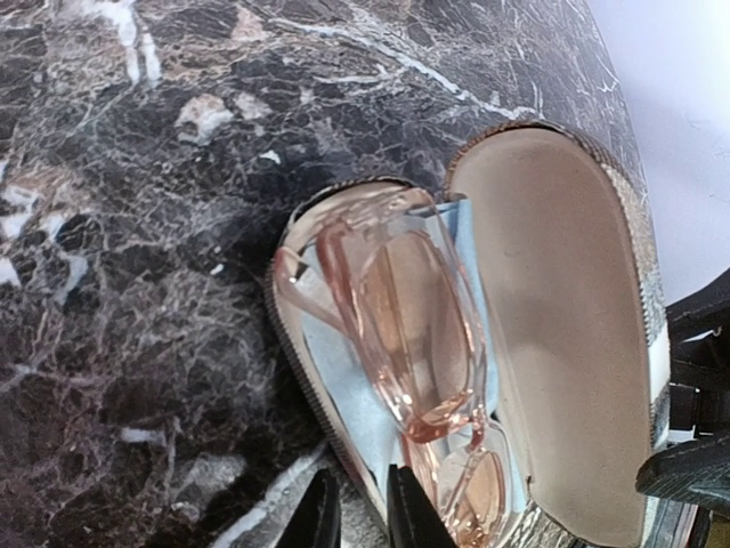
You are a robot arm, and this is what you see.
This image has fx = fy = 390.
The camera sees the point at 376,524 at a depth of 11.9 cm.
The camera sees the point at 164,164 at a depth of 8.7 cm.
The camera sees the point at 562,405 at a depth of 11.1 cm.
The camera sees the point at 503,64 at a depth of 19.8 cm.
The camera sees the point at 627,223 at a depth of 6.5 cm.
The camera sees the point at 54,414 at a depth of 6.6 cm.
